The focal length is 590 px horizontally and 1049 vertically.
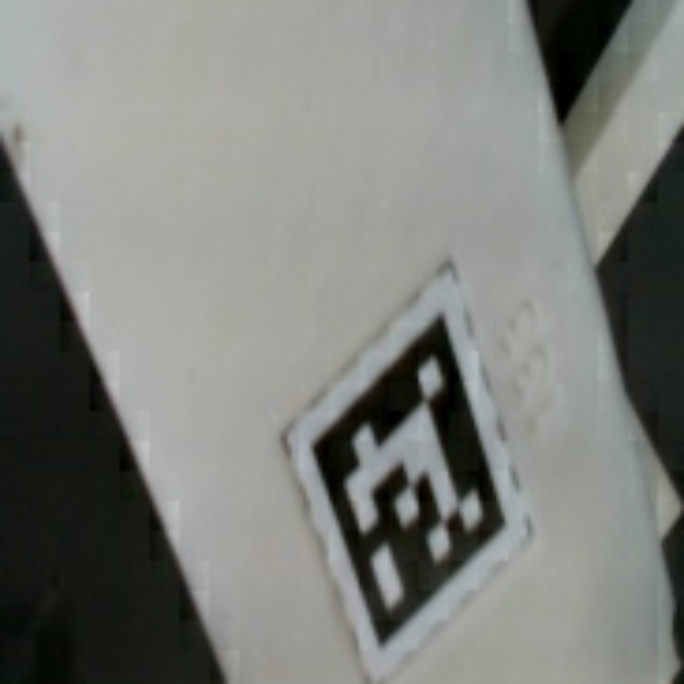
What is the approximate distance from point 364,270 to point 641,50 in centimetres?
18.2

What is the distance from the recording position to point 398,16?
69 millimetres

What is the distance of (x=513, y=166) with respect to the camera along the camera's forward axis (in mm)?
74

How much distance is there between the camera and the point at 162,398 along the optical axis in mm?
74

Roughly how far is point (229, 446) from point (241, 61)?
0.090ft

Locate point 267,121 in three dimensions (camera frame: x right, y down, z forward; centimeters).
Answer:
(-0.9, -1.5, 7.0)

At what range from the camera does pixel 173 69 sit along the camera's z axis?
68 mm

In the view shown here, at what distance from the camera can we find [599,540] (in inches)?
3.28

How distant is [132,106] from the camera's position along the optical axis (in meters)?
0.07

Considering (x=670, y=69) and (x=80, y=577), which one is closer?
(x=670, y=69)

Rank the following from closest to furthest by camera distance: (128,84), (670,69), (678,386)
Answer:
(128,84) → (670,69) → (678,386)

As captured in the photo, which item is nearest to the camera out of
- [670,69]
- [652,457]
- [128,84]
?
[128,84]

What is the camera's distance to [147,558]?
10.68 inches

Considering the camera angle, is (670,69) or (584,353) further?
(670,69)

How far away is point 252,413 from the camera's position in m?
0.08

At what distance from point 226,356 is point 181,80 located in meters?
0.02

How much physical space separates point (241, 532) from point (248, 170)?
27 millimetres

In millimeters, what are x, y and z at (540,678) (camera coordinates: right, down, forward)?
(29, 27, 87)

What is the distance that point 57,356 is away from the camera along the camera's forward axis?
0.823 ft

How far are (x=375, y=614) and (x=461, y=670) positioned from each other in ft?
0.04

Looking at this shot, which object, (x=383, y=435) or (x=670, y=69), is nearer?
(x=383, y=435)

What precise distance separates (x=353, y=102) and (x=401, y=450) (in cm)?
2.6

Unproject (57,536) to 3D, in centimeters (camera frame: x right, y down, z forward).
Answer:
(-12.8, 4.9, 26.7)
